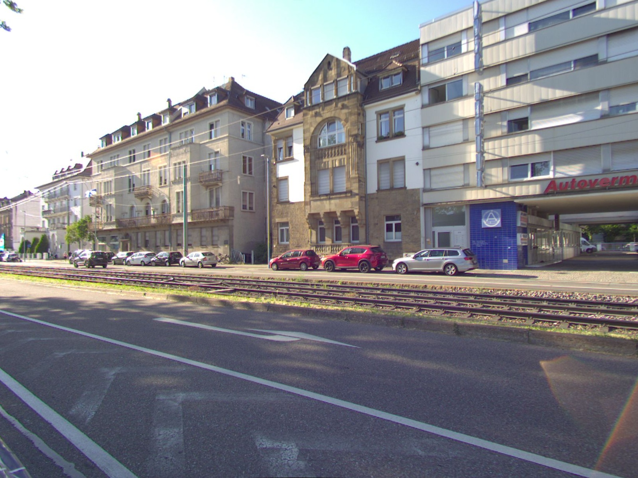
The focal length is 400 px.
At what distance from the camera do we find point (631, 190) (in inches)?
801

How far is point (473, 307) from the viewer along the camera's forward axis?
11.2m

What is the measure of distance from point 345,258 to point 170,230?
27.9 meters

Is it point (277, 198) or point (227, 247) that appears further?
point (227, 247)

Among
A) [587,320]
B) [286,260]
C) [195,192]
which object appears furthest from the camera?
[195,192]

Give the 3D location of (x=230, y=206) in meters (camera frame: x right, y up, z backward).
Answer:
(-8.93, 3.16, -39.59)

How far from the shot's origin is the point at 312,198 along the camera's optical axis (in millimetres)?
31579

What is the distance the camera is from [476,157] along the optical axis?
2369cm

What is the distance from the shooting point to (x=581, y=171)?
864 inches

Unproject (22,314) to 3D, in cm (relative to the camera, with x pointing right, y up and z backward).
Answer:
(-757, -186, -981)

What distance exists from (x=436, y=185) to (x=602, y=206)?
11.4 metres

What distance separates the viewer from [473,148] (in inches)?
988

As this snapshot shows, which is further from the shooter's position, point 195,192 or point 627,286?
point 195,192

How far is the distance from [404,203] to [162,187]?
3121 cm

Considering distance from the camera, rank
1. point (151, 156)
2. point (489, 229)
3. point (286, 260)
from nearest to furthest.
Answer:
1. point (489, 229)
2. point (286, 260)
3. point (151, 156)

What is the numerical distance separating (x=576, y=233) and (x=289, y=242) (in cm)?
3464

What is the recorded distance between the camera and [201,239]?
139ft

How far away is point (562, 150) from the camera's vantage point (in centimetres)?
2251

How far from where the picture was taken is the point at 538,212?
31350 millimetres

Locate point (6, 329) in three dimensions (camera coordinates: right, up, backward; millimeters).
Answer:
(-6314, -1781, -7763)

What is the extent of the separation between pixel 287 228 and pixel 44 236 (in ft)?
214

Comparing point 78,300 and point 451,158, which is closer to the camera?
point 78,300

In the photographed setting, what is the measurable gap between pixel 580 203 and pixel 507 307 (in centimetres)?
1884
